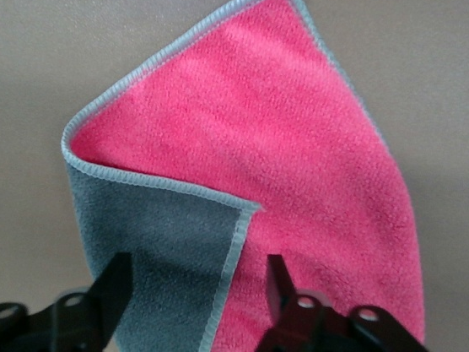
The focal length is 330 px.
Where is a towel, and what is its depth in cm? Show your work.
Position in the image: (236, 151)
Edges: (86, 256), (386, 145)
Size in pixels = sqrt((386 - 86)^2 + (256 - 145)^2) = 320 px
Physical size ≈ 15.6 cm
Depth = focal length * physical size / size in pixels = 330 * 15.6 / 320 = 16.1 cm
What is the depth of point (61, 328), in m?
0.098
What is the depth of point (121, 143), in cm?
15.7
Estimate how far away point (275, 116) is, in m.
0.154
